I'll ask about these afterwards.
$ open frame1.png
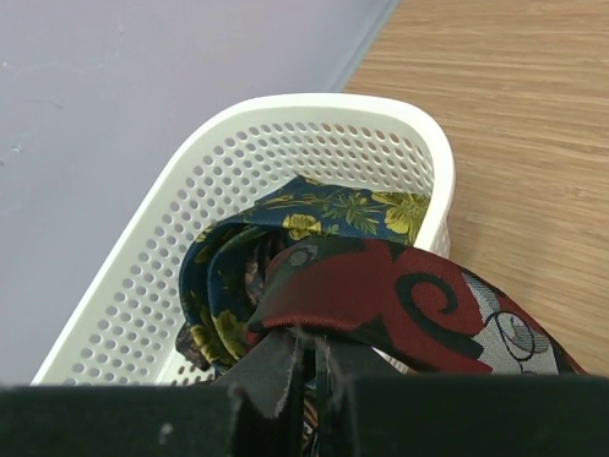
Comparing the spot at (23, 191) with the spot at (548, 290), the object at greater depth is the spot at (23, 191).
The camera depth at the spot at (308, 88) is 52.0 cm.
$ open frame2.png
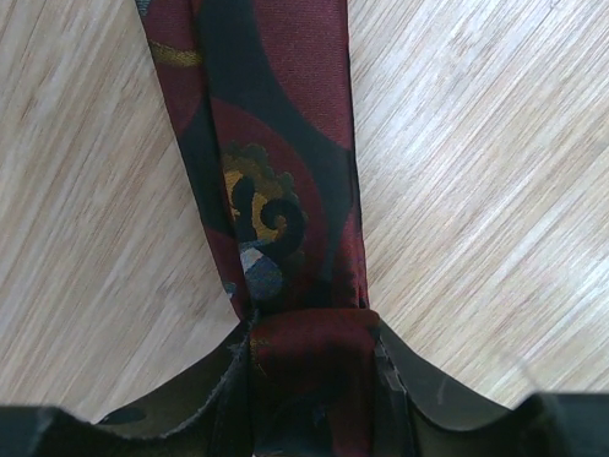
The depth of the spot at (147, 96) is 12.1 cm.
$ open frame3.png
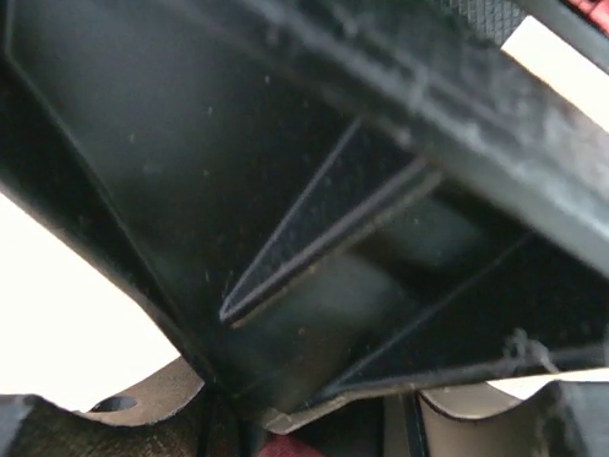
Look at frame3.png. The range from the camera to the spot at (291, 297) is 6.4 cm.
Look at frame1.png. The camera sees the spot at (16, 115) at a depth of 34.1 cm.
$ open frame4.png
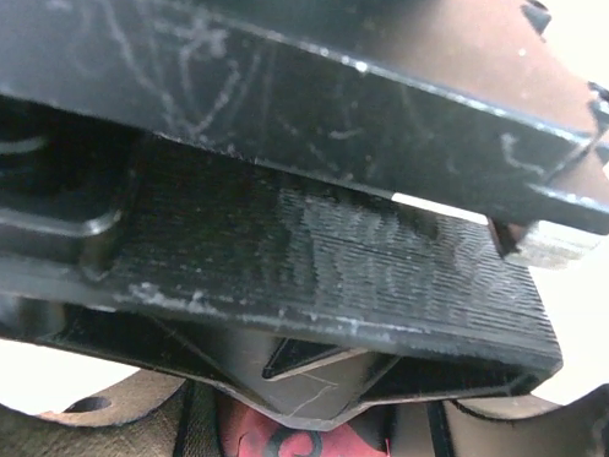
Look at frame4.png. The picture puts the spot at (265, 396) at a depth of 9.4 cm.
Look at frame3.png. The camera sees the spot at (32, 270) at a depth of 15.9 cm.
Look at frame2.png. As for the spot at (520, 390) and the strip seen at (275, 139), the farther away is the spot at (520, 390).
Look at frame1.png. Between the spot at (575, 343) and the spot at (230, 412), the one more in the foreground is the spot at (230, 412).
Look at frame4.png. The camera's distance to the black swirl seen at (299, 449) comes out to 11.2 cm.
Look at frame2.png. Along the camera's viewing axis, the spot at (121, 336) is 15.1 cm out.
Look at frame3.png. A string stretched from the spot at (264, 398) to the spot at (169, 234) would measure 4.0 cm.
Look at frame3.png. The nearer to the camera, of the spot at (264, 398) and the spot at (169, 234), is the spot at (169, 234).
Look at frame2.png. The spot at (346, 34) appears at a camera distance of 11.6 cm.
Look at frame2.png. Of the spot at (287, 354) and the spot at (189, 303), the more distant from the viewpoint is the spot at (189, 303).
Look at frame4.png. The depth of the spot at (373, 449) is 11.0 cm.
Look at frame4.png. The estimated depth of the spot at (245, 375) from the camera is 8.7 cm.
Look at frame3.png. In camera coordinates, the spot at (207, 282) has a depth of 6.8 cm.
